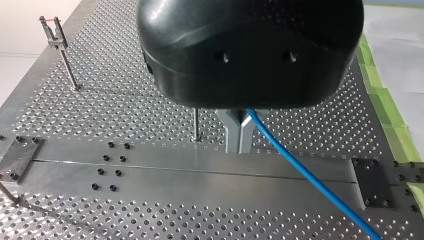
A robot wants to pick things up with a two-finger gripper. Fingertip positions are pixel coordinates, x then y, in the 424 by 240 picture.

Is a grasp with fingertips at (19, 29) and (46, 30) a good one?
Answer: No

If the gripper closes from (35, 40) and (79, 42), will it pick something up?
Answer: No

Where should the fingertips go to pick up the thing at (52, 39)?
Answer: [[38, 33], [67, 33]]

